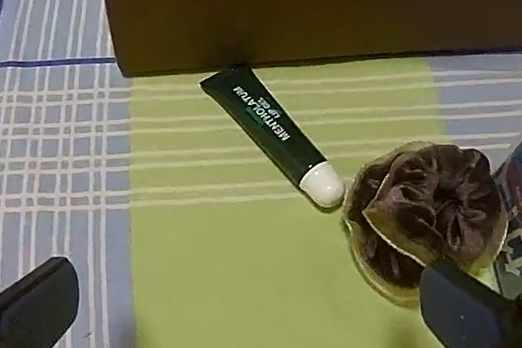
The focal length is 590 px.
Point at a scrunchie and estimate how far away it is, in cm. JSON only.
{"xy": [425, 209], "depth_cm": 20.9}
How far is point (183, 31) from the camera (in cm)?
24.8
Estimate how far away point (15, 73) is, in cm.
26.8
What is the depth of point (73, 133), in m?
0.254
